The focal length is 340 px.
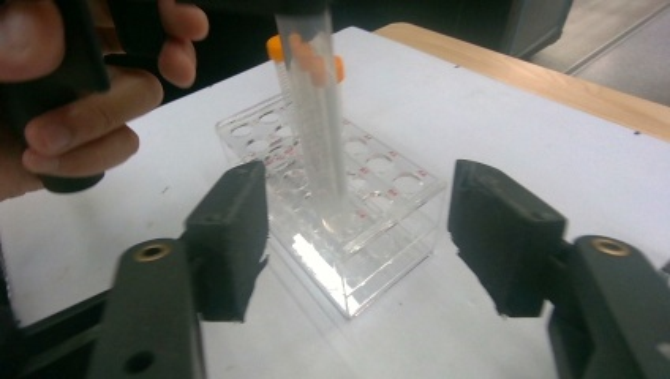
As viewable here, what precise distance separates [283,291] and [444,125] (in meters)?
0.23

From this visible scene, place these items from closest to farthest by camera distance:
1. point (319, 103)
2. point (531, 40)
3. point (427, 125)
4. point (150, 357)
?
point (150, 357) → point (319, 103) → point (427, 125) → point (531, 40)

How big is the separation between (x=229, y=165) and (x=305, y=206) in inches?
6.44

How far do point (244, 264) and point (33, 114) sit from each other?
0.11m

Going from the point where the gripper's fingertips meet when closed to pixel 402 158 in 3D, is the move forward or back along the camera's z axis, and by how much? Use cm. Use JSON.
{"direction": "forward", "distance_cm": 10.5}

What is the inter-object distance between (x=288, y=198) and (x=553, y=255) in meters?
0.15

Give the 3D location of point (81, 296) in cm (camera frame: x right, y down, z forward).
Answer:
(-18.3, 7.7, 24.6)

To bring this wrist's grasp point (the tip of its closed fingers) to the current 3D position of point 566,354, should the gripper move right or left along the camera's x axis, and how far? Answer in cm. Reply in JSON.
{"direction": "right", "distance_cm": 3.6}

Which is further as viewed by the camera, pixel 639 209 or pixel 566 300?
pixel 639 209

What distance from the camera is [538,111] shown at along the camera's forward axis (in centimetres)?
35.3

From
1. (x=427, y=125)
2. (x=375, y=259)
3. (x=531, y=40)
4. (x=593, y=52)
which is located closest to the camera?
(x=375, y=259)

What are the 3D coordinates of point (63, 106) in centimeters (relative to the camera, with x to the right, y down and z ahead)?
(-9.9, -3.0, 12.4)

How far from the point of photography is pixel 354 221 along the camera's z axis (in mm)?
184

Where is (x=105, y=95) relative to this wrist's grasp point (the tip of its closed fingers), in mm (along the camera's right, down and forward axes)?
(-97, -42, 18)

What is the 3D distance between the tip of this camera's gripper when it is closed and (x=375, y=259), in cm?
11.1

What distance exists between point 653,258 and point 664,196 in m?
0.07

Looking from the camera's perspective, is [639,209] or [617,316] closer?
[617,316]

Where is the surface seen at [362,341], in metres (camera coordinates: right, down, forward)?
(0.017, 0.093, 0.209)

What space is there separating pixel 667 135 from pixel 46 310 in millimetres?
562

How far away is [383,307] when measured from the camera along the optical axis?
0.733 feet

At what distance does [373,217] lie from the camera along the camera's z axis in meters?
0.19

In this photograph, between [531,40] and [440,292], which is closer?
[440,292]

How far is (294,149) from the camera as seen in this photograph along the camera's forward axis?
0.24m

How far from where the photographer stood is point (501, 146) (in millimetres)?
321

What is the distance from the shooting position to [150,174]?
13.16 inches

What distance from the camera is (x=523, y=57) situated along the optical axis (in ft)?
5.30

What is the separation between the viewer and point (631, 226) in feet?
0.81
